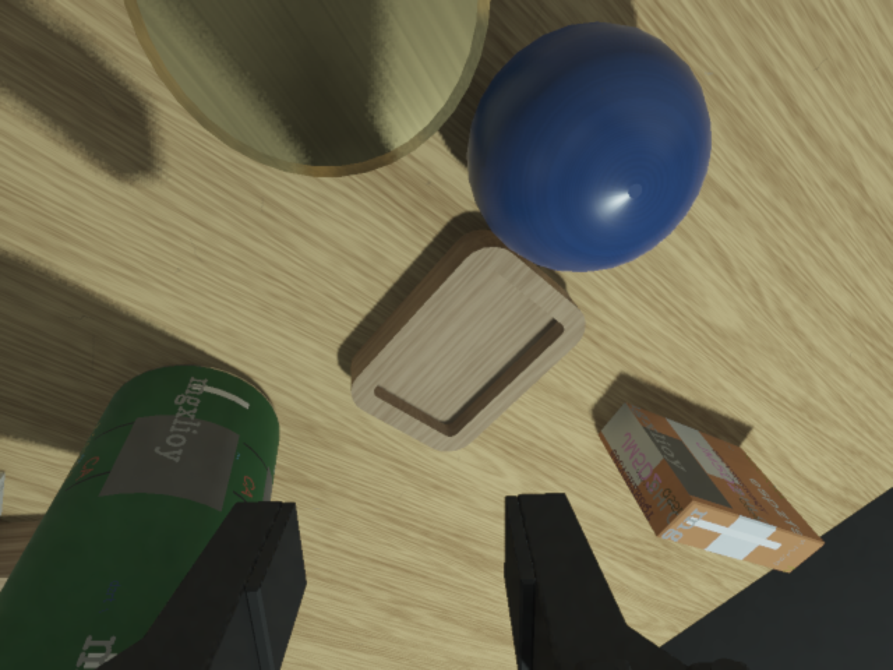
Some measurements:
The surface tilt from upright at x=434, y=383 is 90 deg.
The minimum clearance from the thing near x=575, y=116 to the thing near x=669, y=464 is 0.102 m.
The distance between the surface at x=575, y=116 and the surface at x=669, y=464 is 0.156 m.
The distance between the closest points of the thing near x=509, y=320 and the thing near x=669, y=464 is 0.058 m.
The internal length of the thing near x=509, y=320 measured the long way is 0.068 m.
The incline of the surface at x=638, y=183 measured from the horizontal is 6 deg.
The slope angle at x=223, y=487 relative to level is 90 deg.
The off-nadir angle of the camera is 33 deg.
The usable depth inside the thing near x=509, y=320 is 0.008 m.
